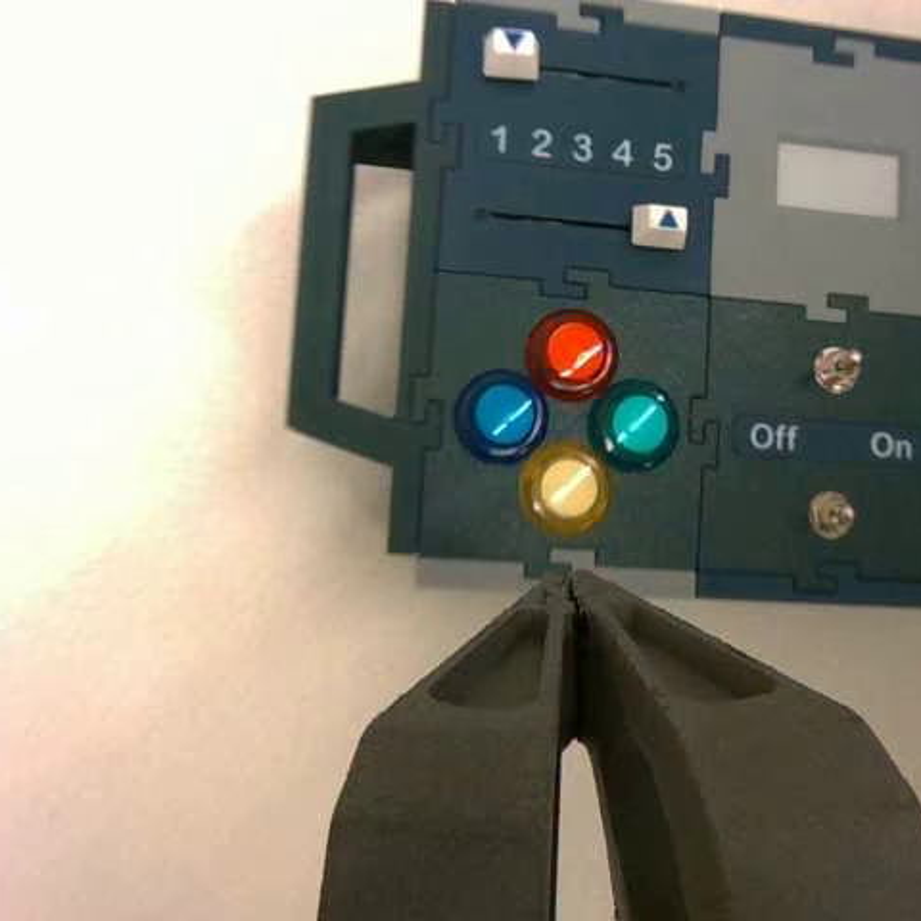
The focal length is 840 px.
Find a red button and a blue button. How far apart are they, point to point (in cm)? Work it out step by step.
Red button: pixel (568, 344), depth ≈ 28.5 cm
Blue button: pixel (501, 403), depth ≈ 28.1 cm
Gap across the image ≈ 3.1 cm
Depth gap = 28.5 - 28.1 = 0.4 cm
Total distance = √(gap across the image² + depth gap²) = √(3.1² + 0.4²) = 3.1 cm
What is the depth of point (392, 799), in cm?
7.1
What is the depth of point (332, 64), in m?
0.374
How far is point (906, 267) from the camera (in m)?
0.312
